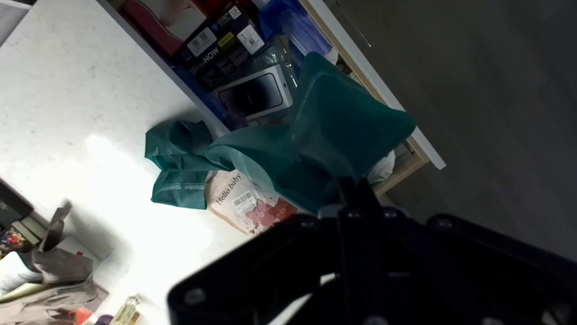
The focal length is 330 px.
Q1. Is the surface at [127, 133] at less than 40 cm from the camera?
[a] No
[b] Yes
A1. [a]

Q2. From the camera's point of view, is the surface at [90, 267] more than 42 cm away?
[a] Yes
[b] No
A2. [a]

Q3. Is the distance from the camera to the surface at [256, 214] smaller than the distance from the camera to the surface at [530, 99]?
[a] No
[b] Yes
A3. [b]

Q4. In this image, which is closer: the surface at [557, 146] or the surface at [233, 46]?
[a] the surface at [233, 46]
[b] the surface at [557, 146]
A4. [a]

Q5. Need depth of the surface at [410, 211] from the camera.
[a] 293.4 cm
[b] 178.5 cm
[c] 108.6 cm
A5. [b]

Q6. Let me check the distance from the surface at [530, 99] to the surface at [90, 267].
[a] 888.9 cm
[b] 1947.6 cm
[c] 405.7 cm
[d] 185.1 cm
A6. [d]

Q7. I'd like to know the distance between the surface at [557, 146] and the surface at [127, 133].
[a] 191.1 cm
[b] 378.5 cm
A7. [a]

